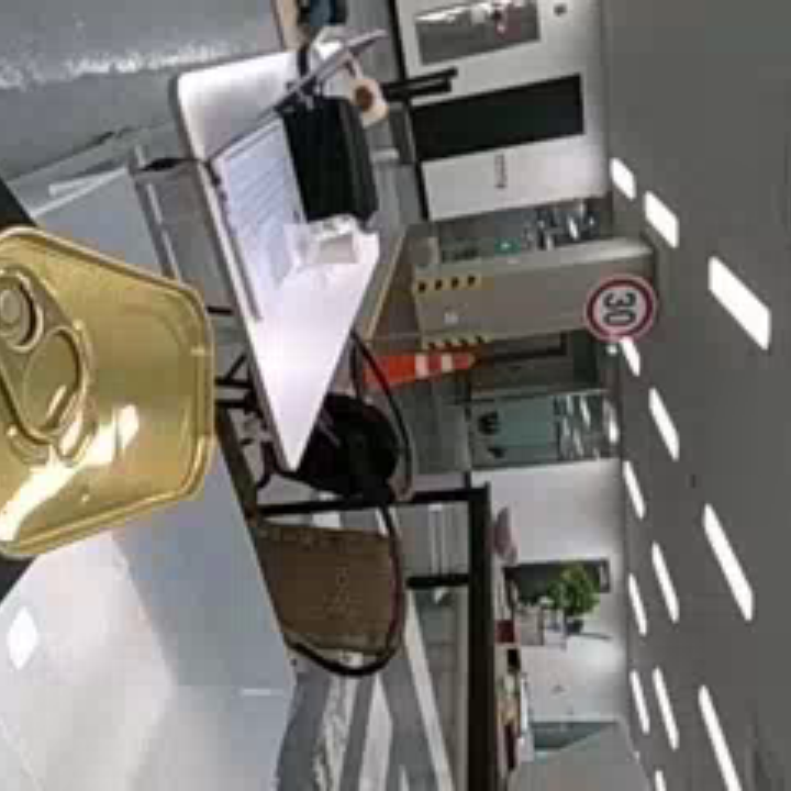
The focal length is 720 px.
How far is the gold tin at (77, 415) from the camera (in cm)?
14.7
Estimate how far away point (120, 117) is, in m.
2.355
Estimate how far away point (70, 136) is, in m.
2.065
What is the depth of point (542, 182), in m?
8.473
